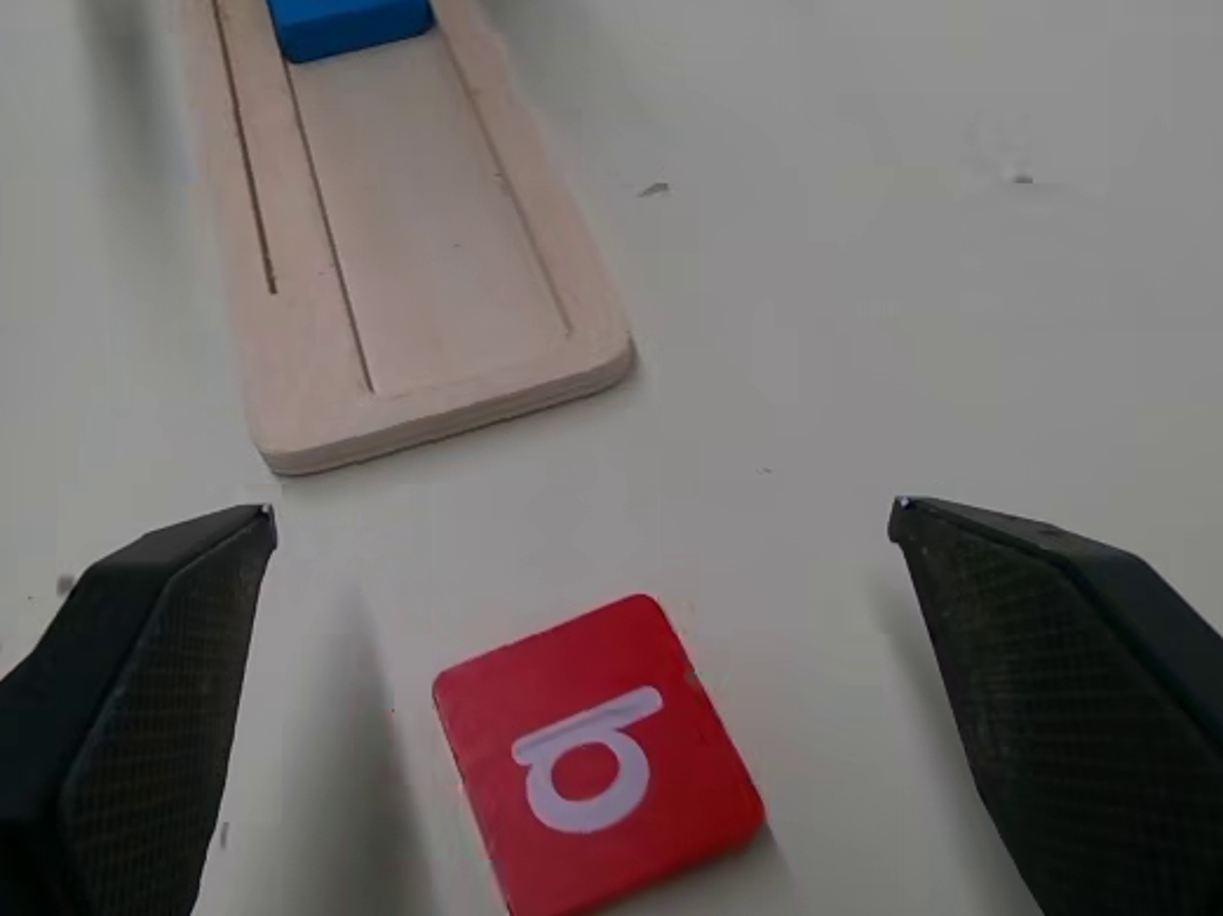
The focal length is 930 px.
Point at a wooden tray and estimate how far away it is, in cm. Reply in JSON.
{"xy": [421, 292], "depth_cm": 16.0}
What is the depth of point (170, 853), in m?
0.072
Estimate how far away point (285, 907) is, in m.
0.115
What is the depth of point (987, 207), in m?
0.168
